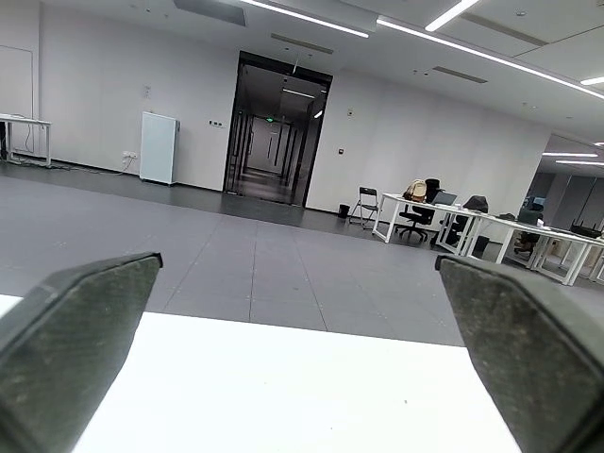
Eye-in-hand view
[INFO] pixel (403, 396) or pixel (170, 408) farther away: pixel (403, 396)
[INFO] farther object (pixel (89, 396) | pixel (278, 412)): pixel (278, 412)
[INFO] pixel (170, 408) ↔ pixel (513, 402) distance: 31.8 centimeters
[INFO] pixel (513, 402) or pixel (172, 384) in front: pixel (513, 402)
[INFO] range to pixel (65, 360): 7.1 centimeters
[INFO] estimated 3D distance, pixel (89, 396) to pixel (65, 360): 1.6 centimeters
